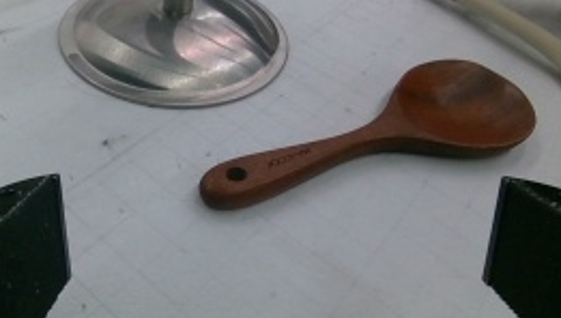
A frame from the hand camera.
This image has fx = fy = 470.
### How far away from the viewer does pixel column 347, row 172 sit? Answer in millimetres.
251

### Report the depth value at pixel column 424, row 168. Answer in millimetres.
264

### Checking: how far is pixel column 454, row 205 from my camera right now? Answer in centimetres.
25.0

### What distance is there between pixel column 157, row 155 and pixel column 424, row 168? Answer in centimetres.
14.4

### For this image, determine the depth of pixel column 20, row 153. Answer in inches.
8.5

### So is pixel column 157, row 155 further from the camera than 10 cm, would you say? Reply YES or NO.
YES

